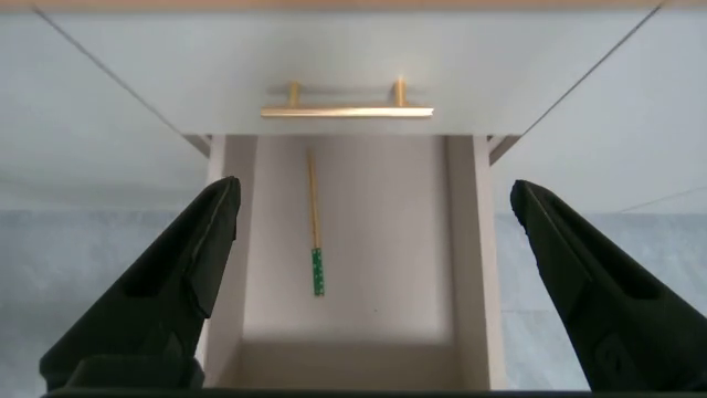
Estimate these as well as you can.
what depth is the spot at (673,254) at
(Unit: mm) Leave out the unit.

902

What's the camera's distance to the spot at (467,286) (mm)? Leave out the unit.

476

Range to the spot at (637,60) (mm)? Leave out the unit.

271

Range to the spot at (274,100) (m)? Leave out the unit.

0.335

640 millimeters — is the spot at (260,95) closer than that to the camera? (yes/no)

Yes

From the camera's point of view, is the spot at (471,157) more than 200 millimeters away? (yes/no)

Yes

